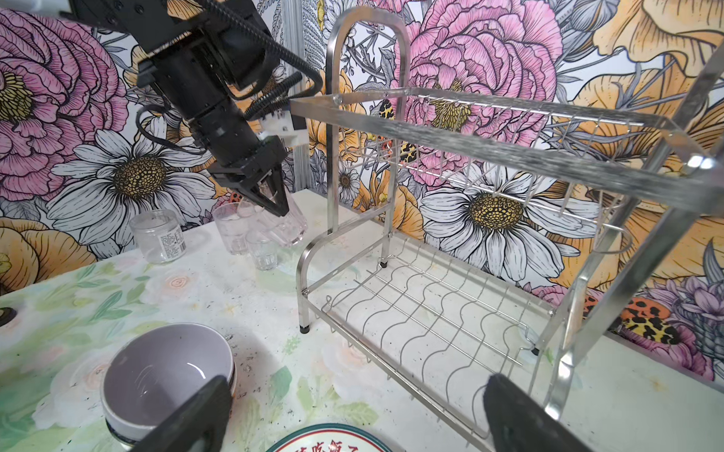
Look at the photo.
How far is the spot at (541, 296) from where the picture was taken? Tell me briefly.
Roughly 21.9 inches from the viewpoint.
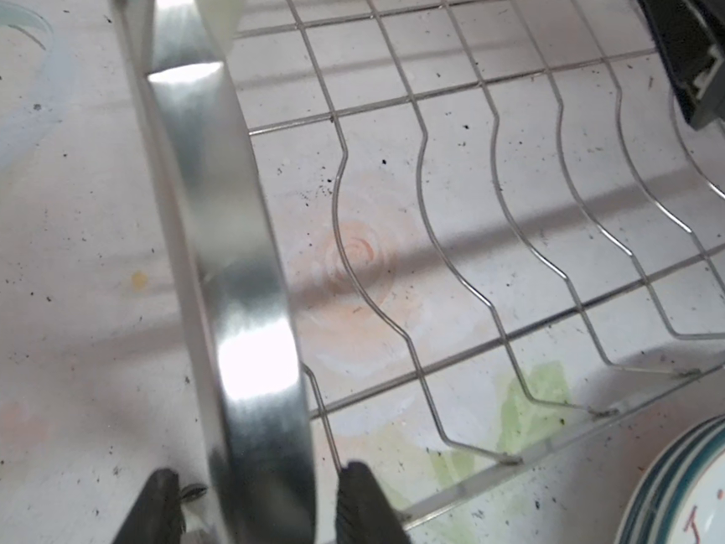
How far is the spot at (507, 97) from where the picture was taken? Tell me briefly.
Roughly 11.6 inches from the viewpoint.
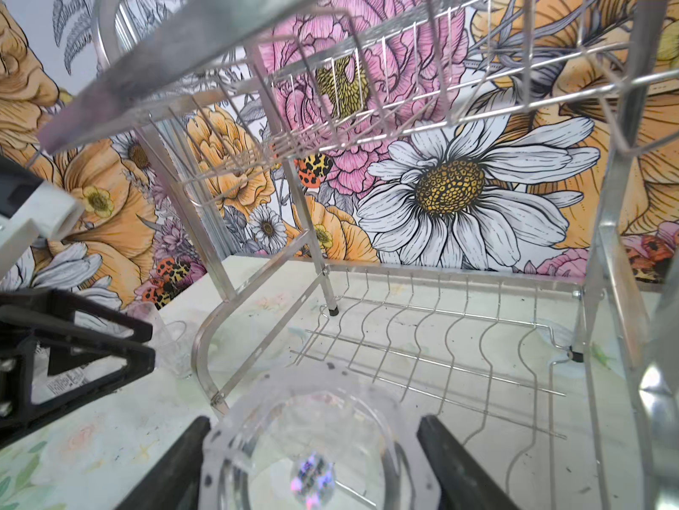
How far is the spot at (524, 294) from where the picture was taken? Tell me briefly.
Roughly 16.6 inches from the viewpoint.
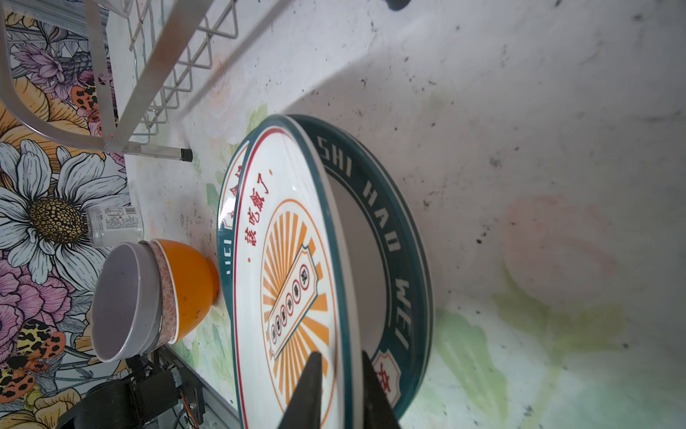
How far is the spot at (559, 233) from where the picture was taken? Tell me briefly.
Roughly 3.7 inches from the viewpoint.
